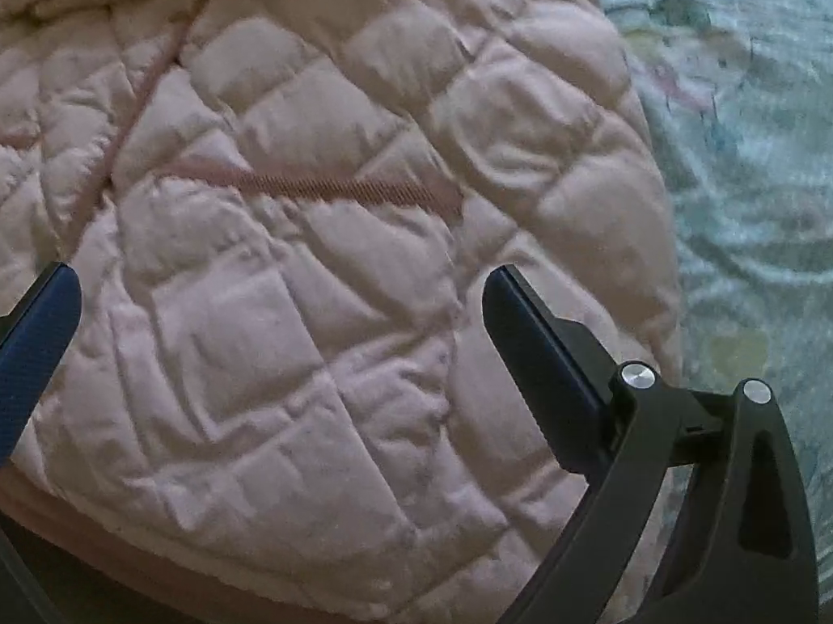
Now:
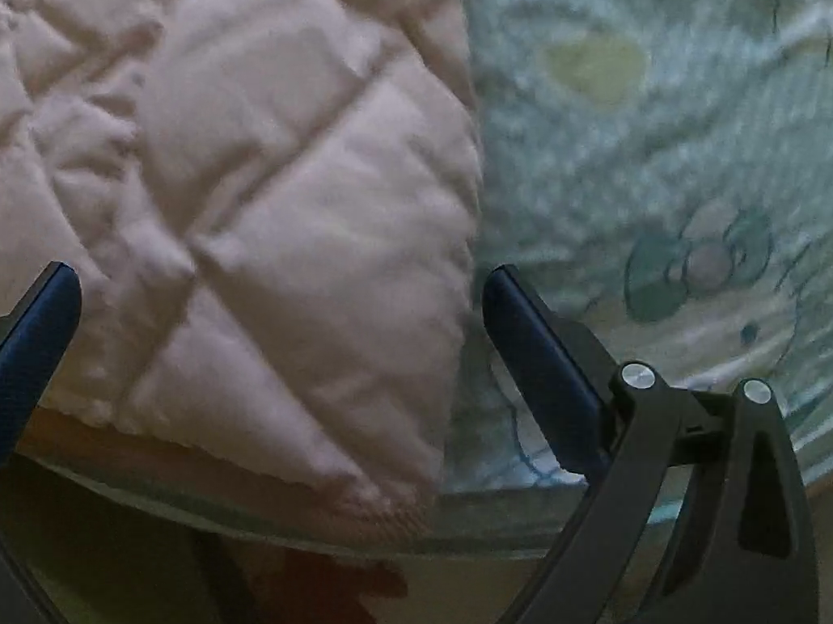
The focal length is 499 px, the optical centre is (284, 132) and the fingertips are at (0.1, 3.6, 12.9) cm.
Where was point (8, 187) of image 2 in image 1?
[316, 445]
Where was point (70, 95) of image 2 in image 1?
[377, 365]
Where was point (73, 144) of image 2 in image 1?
[393, 418]
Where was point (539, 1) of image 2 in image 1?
[713, 301]
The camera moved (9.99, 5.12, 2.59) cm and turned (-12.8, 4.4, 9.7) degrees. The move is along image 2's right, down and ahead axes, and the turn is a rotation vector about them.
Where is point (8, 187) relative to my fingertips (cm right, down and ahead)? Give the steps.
Match in image 1: (316, 445)
Lens distortion: too large to triangulate
Estimated depth ≈ 13.9 cm
Right of the camera ≈ -8.7 cm
Down from the camera ≈ 1.7 cm
From the fingertips = (right, down, depth) − fingertips = (-8.7, 1.7, 13.9) − (0.1, 3.6, 12.9) = (-8.8, -1.9, 1.0) cm
Between the fingers? no
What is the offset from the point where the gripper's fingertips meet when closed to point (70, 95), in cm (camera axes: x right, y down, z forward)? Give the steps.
Match in image 1: (377, 365)
Lens distortion: too large to triangulate
Estimated depth ≈ 14.9 cm
Right of the camera ≈ -6.9 cm
Down from the camera ≈ -1.2 cm
From the fingertips = (right, down, depth) − fingertips = (-6.9, -1.2, 14.9) − (0.1, 3.6, 12.9) = (-7.0, -4.8, 2.0) cm
Between the fingers? no
